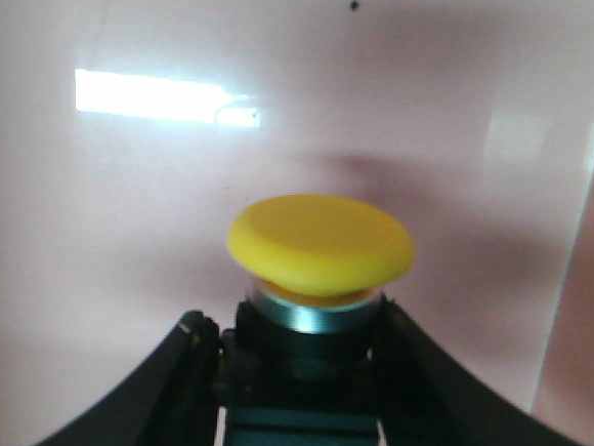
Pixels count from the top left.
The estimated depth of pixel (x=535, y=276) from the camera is 7.3 inches.
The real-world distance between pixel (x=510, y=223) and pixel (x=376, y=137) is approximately 2.2 inches.
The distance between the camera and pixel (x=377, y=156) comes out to 6.8 inches.
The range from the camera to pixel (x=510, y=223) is 7.1 inches.
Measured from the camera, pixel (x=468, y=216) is 7.0 inches away.
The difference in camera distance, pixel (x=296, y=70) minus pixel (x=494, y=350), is -1.2 inches.
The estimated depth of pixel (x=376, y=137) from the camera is 6.7 inches.
